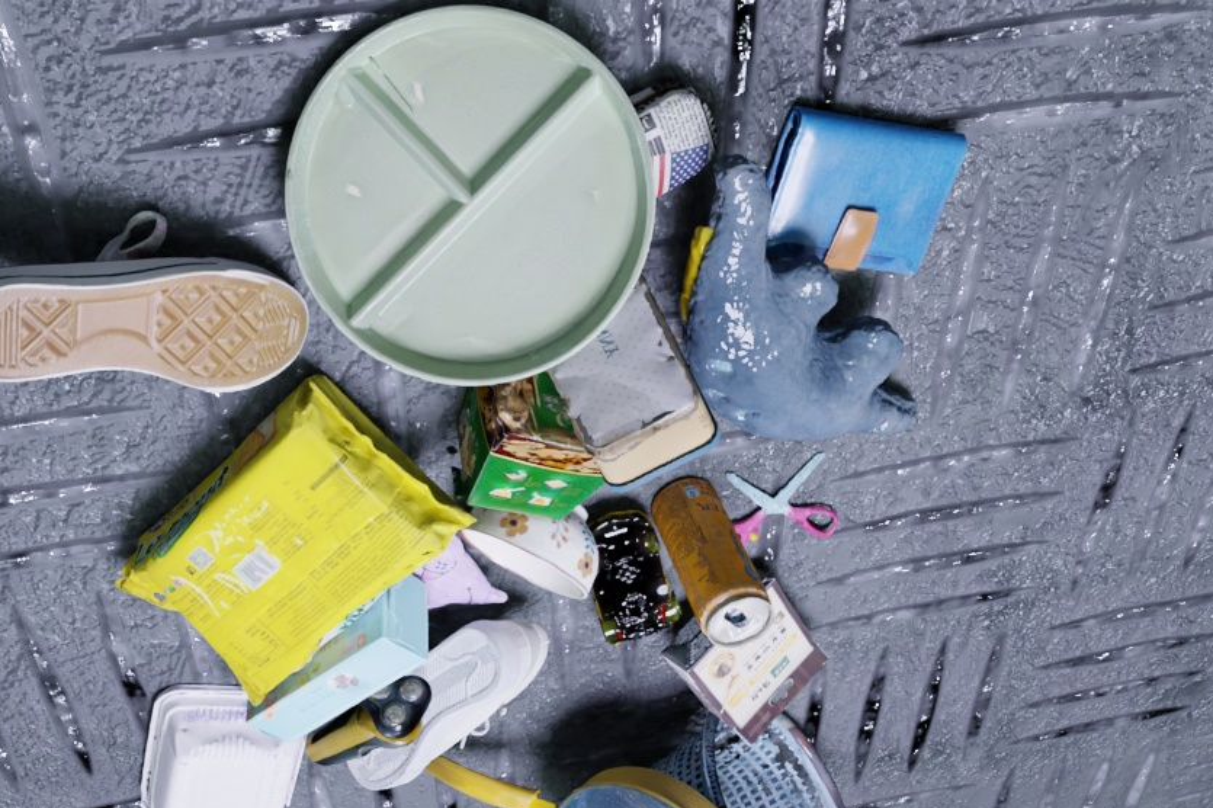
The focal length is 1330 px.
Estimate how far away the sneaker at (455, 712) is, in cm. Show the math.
Edges: (357, 783), (542, 626)
Actual size across the view ≈ 21.2 cm
Apparent size = sqrt((542 - 357)^2 + (783 - 626)^2) = 243 px
Distance from the camera = focal length * actual size / apparent size = 1330 * 21.2 / 243 = 116.0 cm
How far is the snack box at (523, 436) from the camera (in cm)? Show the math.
Edges: (459, 475), (603, 475)
Actual size across the view ≈ 10.5 cm
Apparent size = 603 - 459 = 144 px
Distance from the camera = focal length * actual size / apparent size = 1330 * 10.5 / 144 = 97.0 cm
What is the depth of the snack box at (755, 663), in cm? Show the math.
Edges: (699, 701), (799, 618)
Actual size across the view ≈ 11.7 cm
Apparent size = sqrt((799 - 699)^2 + (701 - 618)^2) = 130 px
Distance from the camera = focal length * actual size / apparent size = 1330 * 11.7 / 130 = 119.7 cm
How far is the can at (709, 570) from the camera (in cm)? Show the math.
Edges: (669, 482), (749, 639)
Actual size across the view ≈ 14.1 cm
Apparent size = sqrt((749 - 669)^2 + (639 - 482)^2) = 176 px
Distance from the camera = focal length * actual size / apparent size = 1330 * 14.1 / 176 = 106.6 cm
